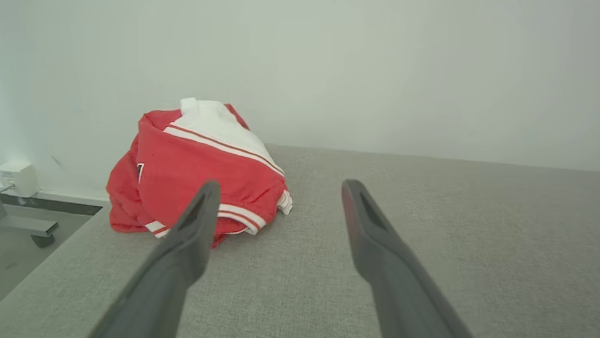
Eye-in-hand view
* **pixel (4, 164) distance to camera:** 0.799 meters
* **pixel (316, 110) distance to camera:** 0.657 meters
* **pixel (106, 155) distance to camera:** 0.761 meters
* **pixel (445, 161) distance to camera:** 0.485 meters
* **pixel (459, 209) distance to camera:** 0.357 meters
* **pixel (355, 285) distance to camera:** 0.262 meters
